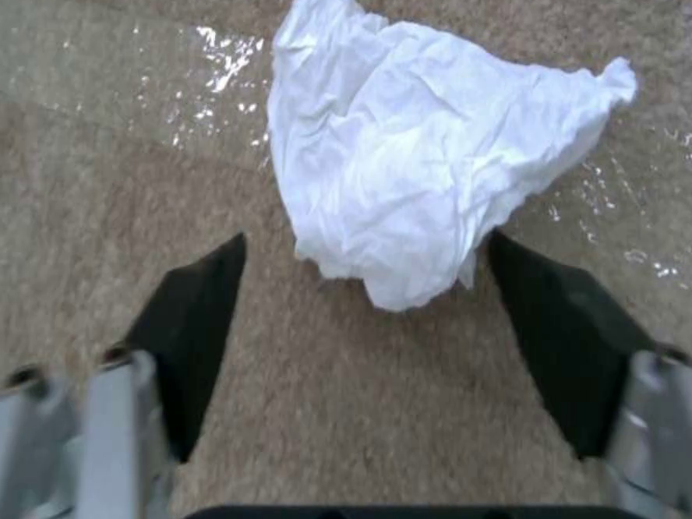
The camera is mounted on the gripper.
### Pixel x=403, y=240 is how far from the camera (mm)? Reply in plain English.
Pixel x=403, y=240 sits 108mm from the camera.

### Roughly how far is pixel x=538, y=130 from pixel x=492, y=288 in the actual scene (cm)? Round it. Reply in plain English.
Measured in 3D, the distance from pixel x=538, y=130 to pixel x=492, y=288 is 4cm.

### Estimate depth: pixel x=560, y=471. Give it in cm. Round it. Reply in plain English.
The z-distance from the camera to pixel x=560, y=471 is 11cm.

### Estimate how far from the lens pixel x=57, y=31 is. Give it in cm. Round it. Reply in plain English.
Pixel x=57, y=31 lies at roughly 17cm from the camera.

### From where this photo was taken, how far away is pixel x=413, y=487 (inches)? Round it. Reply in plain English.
The estimated depth of pixel x=413, y=487 from the camera is 5in.

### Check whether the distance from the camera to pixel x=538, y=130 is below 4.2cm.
Nope.

